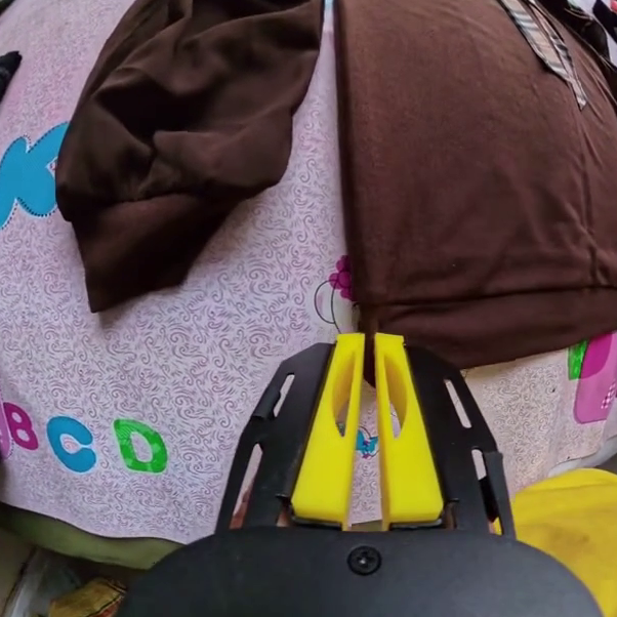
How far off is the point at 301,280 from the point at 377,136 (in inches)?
4.74

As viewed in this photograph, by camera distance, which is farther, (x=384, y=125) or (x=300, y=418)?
(x=384, y=125)

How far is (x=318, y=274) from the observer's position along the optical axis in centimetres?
19.4

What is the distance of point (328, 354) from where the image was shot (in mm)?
108

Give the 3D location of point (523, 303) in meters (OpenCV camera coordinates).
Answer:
(0.184, -0.009, 0.204)

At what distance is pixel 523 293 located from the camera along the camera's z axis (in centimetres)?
20.5

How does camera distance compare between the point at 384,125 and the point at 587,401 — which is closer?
the point at 384,125

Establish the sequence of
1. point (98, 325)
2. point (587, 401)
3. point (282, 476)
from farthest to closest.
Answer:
point (587, 401)
point (98, 325)
point (282, 476)

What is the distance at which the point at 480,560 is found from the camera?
3.5 cm

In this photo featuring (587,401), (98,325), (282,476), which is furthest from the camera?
(587,401)

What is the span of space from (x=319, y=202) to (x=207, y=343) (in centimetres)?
11.9

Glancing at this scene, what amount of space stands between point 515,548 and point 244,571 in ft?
0.183

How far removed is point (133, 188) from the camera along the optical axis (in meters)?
0.154

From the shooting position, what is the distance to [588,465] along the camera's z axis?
0.852 ft

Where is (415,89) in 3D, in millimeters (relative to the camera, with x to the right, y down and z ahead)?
(80, -188, 194)

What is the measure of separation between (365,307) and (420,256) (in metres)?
0.055

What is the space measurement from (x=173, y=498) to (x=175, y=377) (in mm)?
100

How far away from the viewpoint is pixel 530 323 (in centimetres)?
20.2

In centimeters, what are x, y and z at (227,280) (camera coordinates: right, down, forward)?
(-5.3, -1.9, 18.3)

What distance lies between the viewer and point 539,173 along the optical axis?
20.2 cm

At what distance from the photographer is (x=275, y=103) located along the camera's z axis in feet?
0.547

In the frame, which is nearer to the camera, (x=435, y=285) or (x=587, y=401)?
(x=435, y=285)

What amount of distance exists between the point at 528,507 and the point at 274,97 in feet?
1.411
